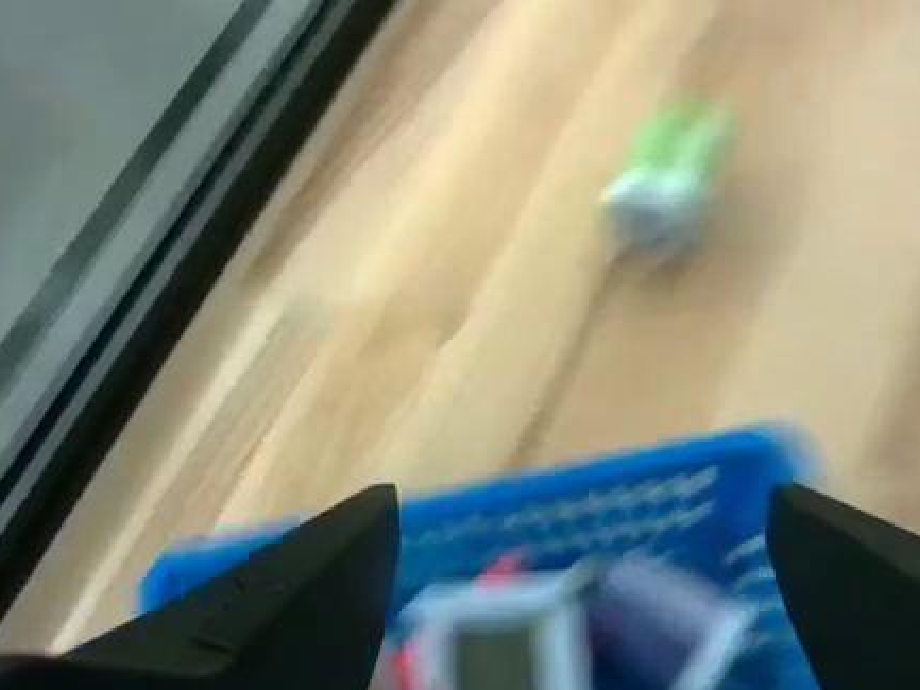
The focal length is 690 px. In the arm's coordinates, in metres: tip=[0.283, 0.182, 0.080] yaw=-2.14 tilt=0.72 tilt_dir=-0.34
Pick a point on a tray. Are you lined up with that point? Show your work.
Tray: at (693, 499)
Where the gripper would land if lowered vertically: (622, 558)
Gap right in the picture ≈ 0.019 m
Gap up in the picture ≈ 0.012 m
Picture right, in the arm's axes = (cos(yaw), sin(yaw)) = (cos(-2.14), sin(-2.14)) = (-0.539, -0.842)
Picture up, in the arm's axes = (-sin(yaw), cos(yaw)) = (0.842, -0.539)
Move = gap right × picture right + gap up × picture up = 0.019 × (-0.539, -0.842) + 0.012 × (0.842, -0.539) = (0.000, -0.022) m
New position = tip + move = (0.283, 0.182) + (0.000, -0.022) = (0.283, 0.160) m
Length of the move = √(0.000² + (-0.022)²) = 0.022 m
Lined up (within 0.02 m)? 0.022 ≥ 0.02, so no
